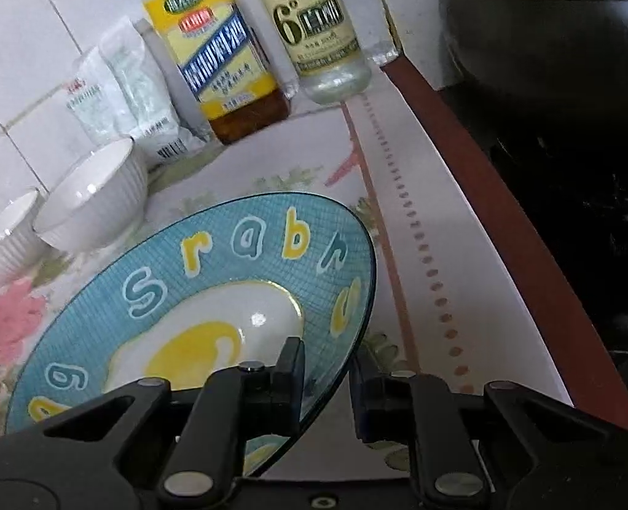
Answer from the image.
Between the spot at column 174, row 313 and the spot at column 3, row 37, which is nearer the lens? the spot at column 174, row 313
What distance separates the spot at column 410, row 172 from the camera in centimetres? 28.7cm
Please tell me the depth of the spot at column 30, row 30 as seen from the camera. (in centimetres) 38.2cm
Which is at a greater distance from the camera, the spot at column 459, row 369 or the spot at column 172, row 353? the spot at column 172, row 353
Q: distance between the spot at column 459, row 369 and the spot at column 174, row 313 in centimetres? 14.6cm
